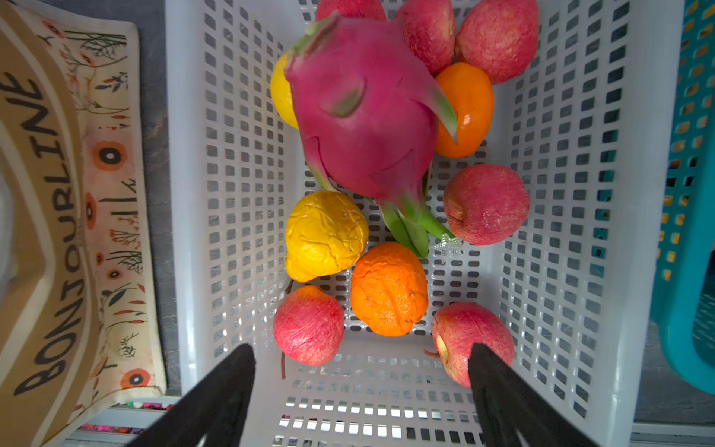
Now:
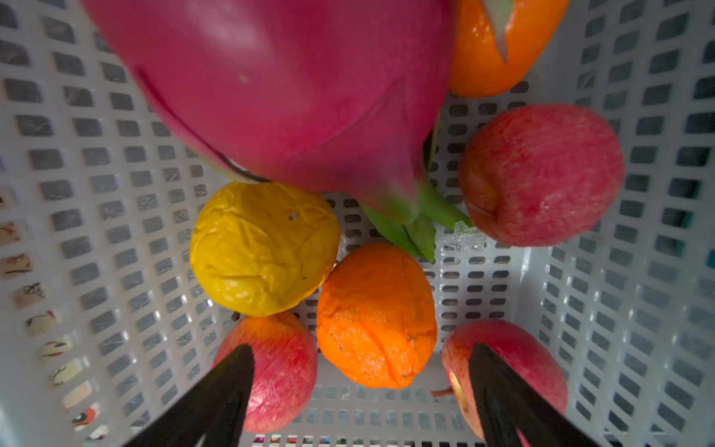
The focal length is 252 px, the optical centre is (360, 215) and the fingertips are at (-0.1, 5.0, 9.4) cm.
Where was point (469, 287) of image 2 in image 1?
[451, 282]
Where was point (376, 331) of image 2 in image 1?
[390, 288]
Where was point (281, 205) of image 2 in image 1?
[339, 208]
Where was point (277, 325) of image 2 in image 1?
[321, 291]
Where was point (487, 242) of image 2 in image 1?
[463, 249]
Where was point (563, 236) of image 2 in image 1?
[498, 234]
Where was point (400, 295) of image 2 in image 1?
[406, 265]
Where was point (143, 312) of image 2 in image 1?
[232, 273]
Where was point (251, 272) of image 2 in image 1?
[324, 241]
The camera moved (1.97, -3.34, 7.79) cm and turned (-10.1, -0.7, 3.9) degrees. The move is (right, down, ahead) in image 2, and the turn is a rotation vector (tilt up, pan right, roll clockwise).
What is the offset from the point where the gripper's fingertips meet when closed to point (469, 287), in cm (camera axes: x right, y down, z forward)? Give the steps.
In image 1: (451, 282)
Lens distortion: small
Corrected for the turn = (451, 282) rotated by (10.1, 0.7, -3.9) degrees = (455, 230)
Disparity in y = 230 − 287 = -57 px
Pixels from centre = 230 − 215 = 15 px
Depth = (focal length × move down − pixels from centre × move ahead) / disparity = (252 × (-3.34) − 15 × 7.79) / (-57) = (-841.68 − 116.85) / (-57) = -958.53 / (-57) = 16.8 cm
Right of the camera ≈ 7.3 cm
Down from the camera ≈ 4.5 cm
Offset = (right, down, depth) − fingertips = (7.3, 4.5, 16.8) − (-0.1, 5.0, 9.4) = (7.4, -0.5, 7.4) cm
Is that point where the fingertips would close? no
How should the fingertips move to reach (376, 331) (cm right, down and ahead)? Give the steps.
In image 1: (390, 288)
Lens distortion: small
Corrected for the turn = (390, 288) rotated by (10.1, 0.7, -3.9) degrees = (395, 240)
Disparity in y = 240 − 331 = -91 px
Pixels from centre = 240 − 215 = 25 px
Depth = (focal length × move down − pixels from centre × move ahead) / disparity = (252 × (-3.34) − 25 × 7.79) / (-91) = (-841.68 − 194.75) / (-91) = -1036.43 / (-91) = 11.4 cm
Right of the camera ≈ 0.7 cm
Down from the camera ≈ 4.9 cm
Offset = (right, down, depth) − fingertips = (0.7, 4.9, 11.4) − (-0.1, 5.0, 9.4) = (0.8, -0.1, 2.0) cm
Is that point where the fingertips would close? no
